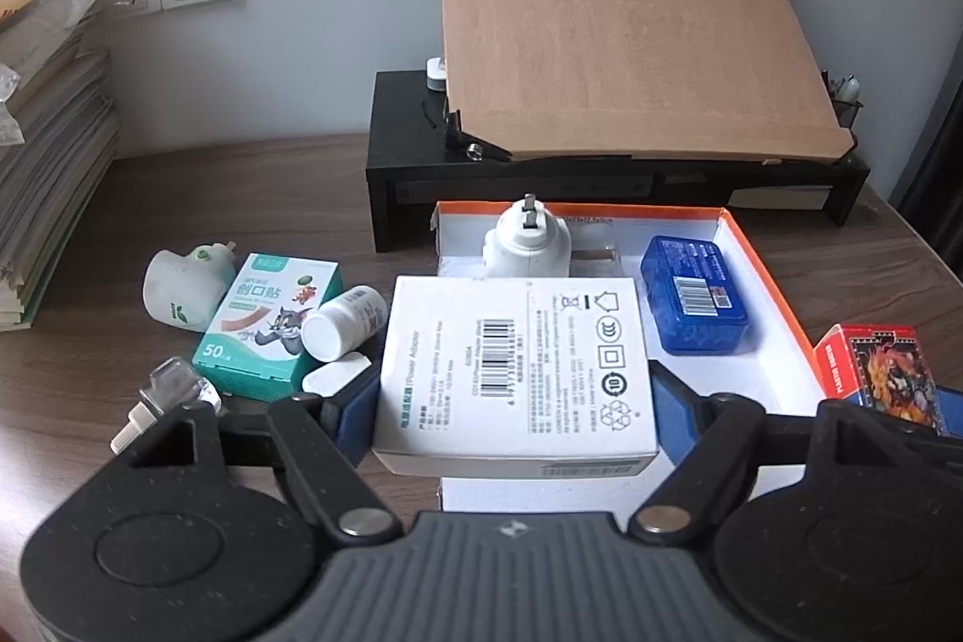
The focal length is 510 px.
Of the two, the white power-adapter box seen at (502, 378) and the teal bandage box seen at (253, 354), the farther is the teal bandage box.
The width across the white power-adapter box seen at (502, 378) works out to 71 millimeters.
